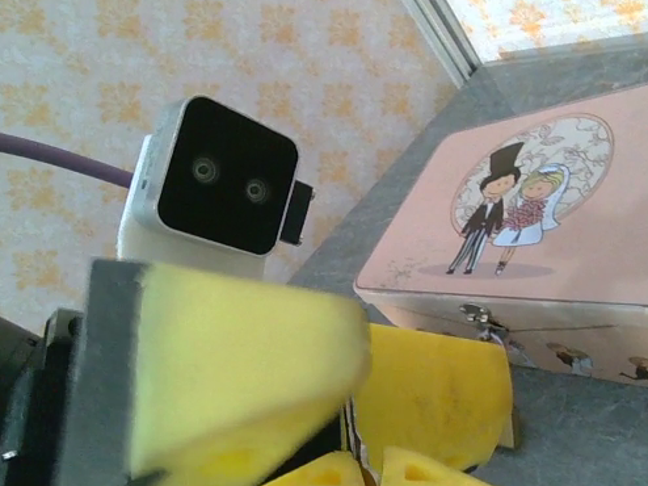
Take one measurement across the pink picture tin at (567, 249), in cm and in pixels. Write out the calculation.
Real size ≈ 18.9 cm
Edges: (547, 370), (592, 99)
Apparent size = sqrt((592 - 547)^2 + (370 - 99)^2) = 275 px
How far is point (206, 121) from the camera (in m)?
0.155
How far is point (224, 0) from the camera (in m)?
0.624
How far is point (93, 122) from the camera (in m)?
0.594
